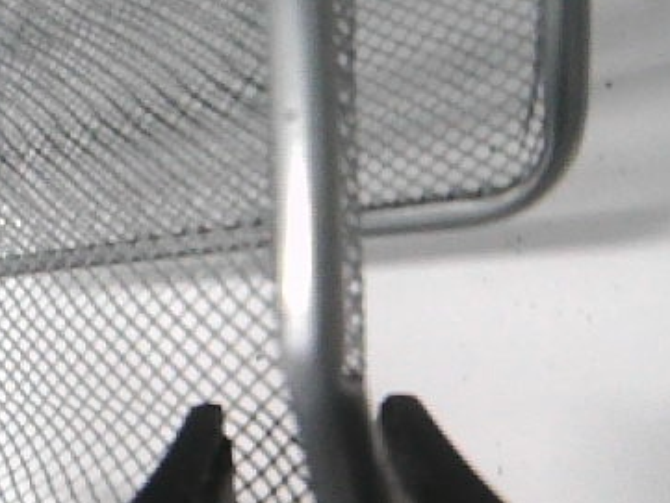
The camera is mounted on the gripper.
quick q: the spot at pixel (568, 379) under 20 inches from the cam? Return JSON. Answer: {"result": true}
Give me the depth of the spot at pixel (403, 472). In inches, please. Return JSON. Answer: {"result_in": 3.7}
Now find how far the spot at pixel (357, 392) is from the spot at pixel (236, 474). In inches, please. Return JSON. Answer: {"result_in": 0.6}
What distance is the spot at pixel (357, 392) from the camera at? In inches, please. Return JSON. Answer: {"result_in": 3.8}
Does the spot at pixel (296, 357) sit beyond the 3 inches mark from the camera? Return JSON. Answer: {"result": true}
